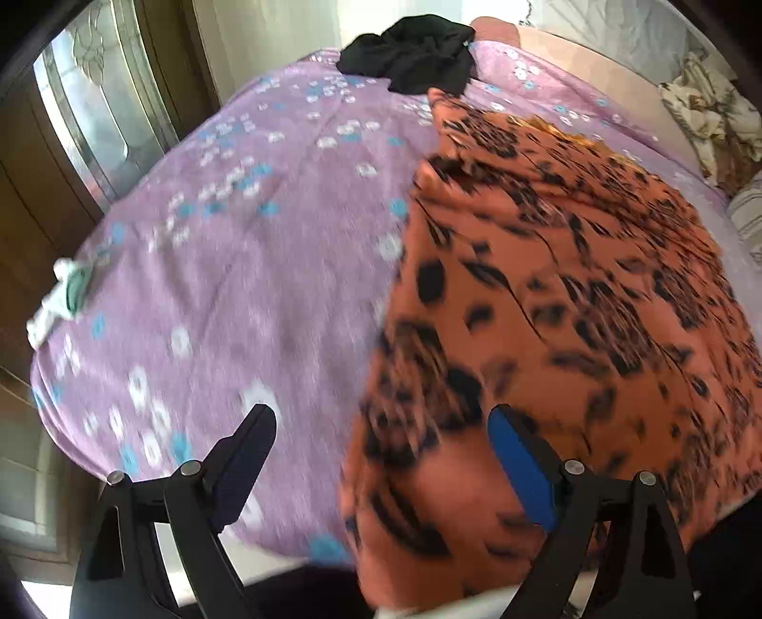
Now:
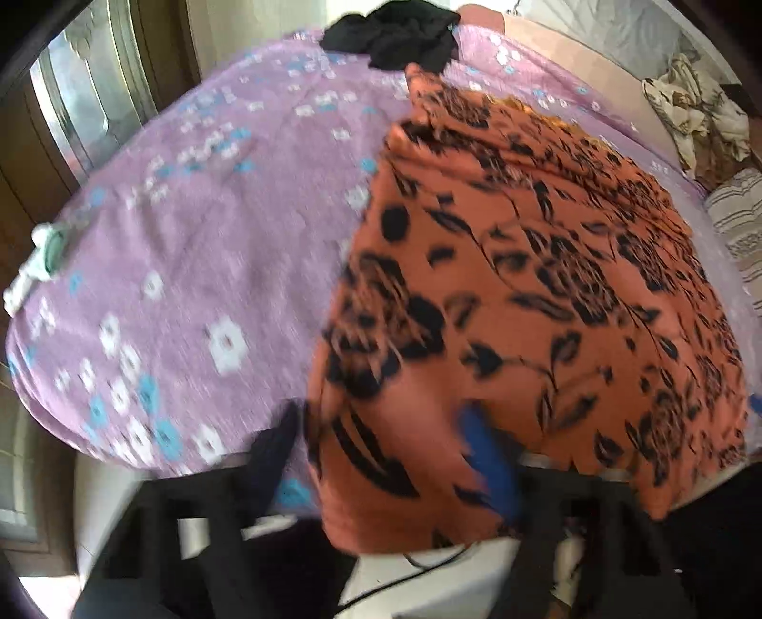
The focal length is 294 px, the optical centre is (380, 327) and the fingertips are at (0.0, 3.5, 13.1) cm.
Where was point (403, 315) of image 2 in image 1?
[441, 387]
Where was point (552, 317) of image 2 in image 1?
[589, 374]
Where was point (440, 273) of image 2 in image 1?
[478, 337]
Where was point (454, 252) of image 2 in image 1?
[491, 311]
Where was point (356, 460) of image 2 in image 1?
[393, 529]
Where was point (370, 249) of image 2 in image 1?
[407, 314]
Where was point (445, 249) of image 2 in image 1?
[482, 308]
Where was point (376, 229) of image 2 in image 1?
[412, 290]
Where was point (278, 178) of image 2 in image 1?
[304, 223]
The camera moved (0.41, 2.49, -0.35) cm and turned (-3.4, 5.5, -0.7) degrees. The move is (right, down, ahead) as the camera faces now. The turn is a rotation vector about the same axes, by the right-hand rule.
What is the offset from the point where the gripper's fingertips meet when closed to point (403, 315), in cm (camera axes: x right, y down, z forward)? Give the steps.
Match in image 1: (441, 387)
Lens distortion: small
Corrected for the turn = (441, 387) rotated by (3.4, -5.5, 0.7) degrees = (411, 369)
Shift in y = 369 - 315 = 54 px
Pixels from centre = 369 - 327 = 42 px
Depth = (focal length · move down - pixels from centre · move ahead) / shift = (294 · 2.49 - 42 · (-0.35)) / 54 = (732.06 - (-14.7)) / 54 = 746.76 / 54 = 13.8 cm
Right of the camera = (x - centre x) · depth / focal length = (403 - 380) · 13.8 / 294 = 1.1 cm
Down from the camera = (y - centre y) · depth / focal length = (315 - 327) · 13.8 / 294 = -0.6 cm
Offset = (right, down, depth) - fingertips = (1.1, -0.6, 13.8) - (0.0, 3.5, 13.1) = (1.1, -4.1, 0.7) cm
Between the fingers? no
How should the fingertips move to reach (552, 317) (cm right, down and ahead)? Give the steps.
Match in image 1: (589, 374)
Lens distortion: too large to triangulate
Estimated depth ≈ 14.6 cm
Right of the camera ≈ 9.8 cm
Down from the camera ≈ -0.6 cm
Offset = (right, down, depth) - fingertips = (9.8, -0.6, 14.6) - (0.0, 3.5, 13.1) = (9.8, -4.1, 1.5) cm
Between the fingers? no
